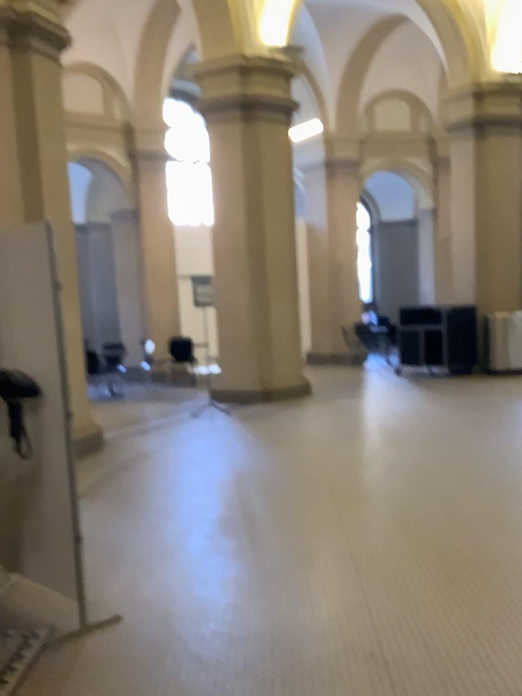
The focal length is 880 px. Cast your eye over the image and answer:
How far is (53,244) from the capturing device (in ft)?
13.7

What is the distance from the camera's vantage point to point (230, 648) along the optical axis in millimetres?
3762

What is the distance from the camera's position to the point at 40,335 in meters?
4.15

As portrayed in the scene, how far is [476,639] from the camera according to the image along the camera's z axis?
12.1ft

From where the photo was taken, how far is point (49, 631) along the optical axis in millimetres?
4054

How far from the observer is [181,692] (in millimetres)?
3355

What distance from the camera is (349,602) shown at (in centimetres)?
420

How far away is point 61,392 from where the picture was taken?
427 cm
